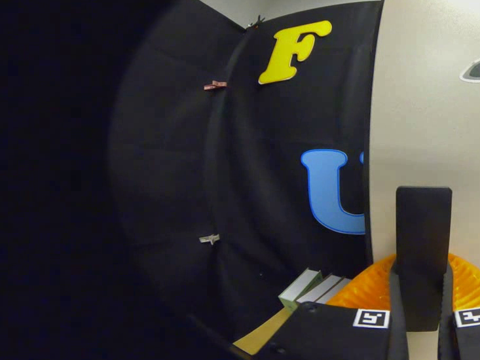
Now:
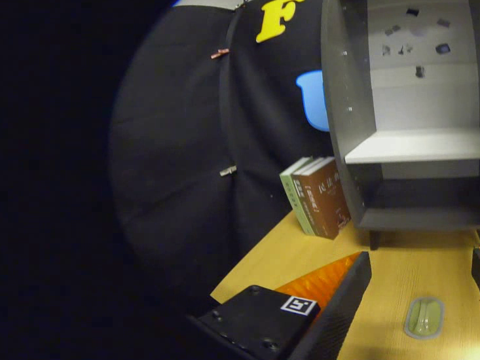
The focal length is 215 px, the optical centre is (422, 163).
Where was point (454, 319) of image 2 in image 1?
out of view
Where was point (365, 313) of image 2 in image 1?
out of view
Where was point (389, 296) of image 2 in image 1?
out of view
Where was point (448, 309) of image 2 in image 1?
out of view
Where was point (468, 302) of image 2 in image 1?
out of view
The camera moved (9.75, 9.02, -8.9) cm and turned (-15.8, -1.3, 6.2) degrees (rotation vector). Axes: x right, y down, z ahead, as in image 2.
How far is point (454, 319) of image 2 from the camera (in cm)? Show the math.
Same point in image 1: out of view, so can't triangulate
Depth ≈ 15.5 cm
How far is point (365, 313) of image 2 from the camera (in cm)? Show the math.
Same point in image 1: out of view, so can't triangulate
Depth ≈ 16.5 cm
